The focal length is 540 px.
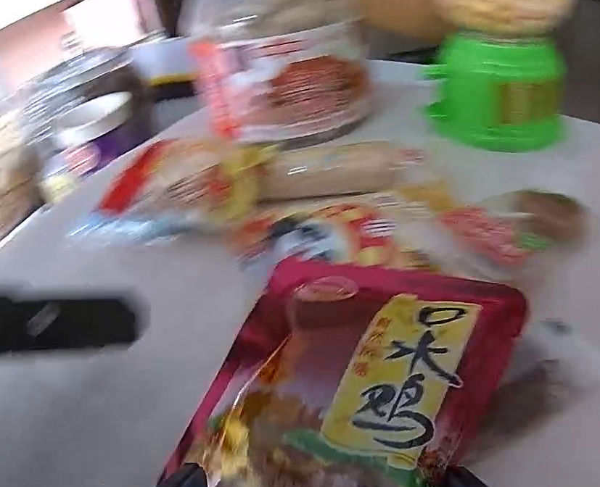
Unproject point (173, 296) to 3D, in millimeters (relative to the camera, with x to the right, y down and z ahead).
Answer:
(-59, 24, 248)

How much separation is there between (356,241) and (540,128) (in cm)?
17.4

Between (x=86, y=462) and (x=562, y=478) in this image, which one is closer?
(x=562, y=478)

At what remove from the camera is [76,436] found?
0.191 m

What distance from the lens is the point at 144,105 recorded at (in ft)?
2.172

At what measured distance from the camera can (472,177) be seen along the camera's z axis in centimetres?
29.4

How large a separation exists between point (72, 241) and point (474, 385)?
0.864ft

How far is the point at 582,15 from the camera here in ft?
8.329

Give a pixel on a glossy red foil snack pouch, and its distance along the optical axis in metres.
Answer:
(358, 410), 0.123 metres

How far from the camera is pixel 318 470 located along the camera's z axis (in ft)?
0.380

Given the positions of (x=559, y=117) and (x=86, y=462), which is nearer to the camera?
(x=86, y=462)

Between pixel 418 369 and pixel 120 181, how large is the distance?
0.695ft

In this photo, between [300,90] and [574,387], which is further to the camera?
[300,90]

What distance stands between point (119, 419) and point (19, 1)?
207.1cm

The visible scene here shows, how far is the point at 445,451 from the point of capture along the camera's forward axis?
11.4cm

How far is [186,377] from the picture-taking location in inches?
8.12

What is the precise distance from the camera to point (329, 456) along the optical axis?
11.8 centimetres

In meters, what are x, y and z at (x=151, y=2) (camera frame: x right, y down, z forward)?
(-0.649, -1.090, 2.169)
